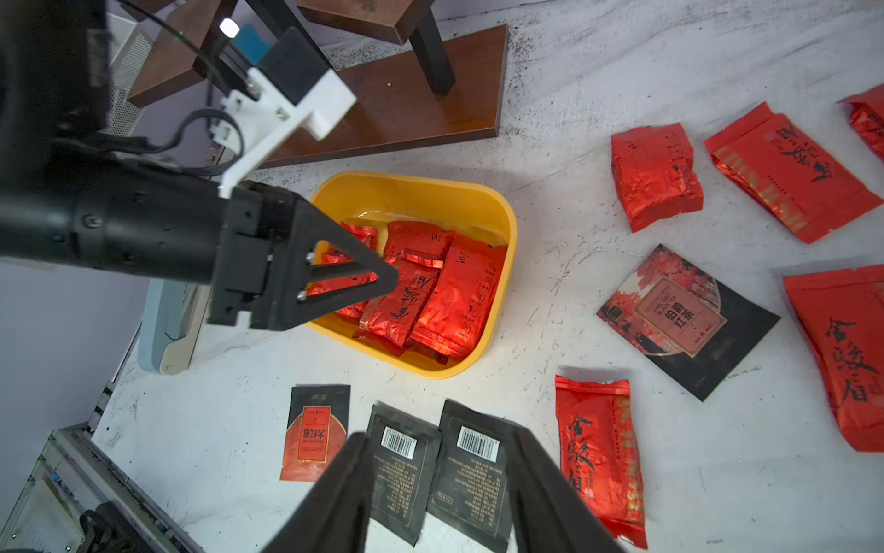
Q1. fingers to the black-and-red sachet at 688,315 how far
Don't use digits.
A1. Twenty-five centimetres

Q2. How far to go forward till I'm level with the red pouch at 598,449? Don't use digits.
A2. Nine centimetres

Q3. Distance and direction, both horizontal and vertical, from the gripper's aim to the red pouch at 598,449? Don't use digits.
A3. Right: twelve centimetres, down: twelve centimetres

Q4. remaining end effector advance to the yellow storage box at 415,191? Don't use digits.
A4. Twenty-six centimetres

